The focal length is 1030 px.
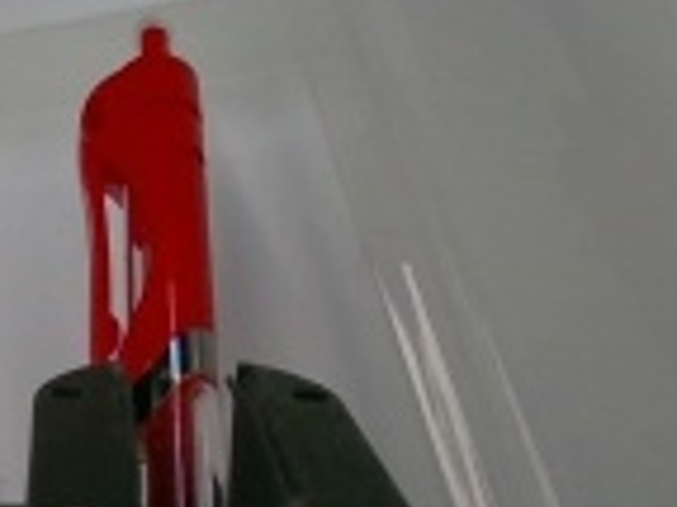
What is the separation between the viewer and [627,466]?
151 mm

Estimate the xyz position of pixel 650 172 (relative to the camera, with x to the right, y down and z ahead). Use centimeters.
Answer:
(4.6, -1.2, 17.9)

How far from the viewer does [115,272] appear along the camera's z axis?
0.405ft

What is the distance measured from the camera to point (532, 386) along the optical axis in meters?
0.156

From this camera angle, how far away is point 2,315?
154 mm

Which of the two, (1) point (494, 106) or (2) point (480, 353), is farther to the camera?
(1) point (494, 106)

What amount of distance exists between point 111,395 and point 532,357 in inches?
3.05

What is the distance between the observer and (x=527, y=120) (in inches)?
7.22

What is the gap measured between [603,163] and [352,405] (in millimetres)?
59

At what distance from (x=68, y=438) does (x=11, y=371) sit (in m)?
0.066

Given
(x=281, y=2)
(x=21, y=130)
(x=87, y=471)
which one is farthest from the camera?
(x=281, y=2)

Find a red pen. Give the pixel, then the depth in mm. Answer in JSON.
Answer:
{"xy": [149, 210], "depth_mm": 116}

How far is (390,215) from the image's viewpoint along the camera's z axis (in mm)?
170

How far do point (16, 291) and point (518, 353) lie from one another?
0.248 ft

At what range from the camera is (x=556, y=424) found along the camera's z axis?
153 mm

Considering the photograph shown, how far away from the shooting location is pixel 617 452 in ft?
0.498

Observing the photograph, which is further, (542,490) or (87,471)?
(542,490)

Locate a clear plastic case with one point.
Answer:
(21, 111)

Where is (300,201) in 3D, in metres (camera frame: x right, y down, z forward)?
(-0.007, -0.008, 0.171)
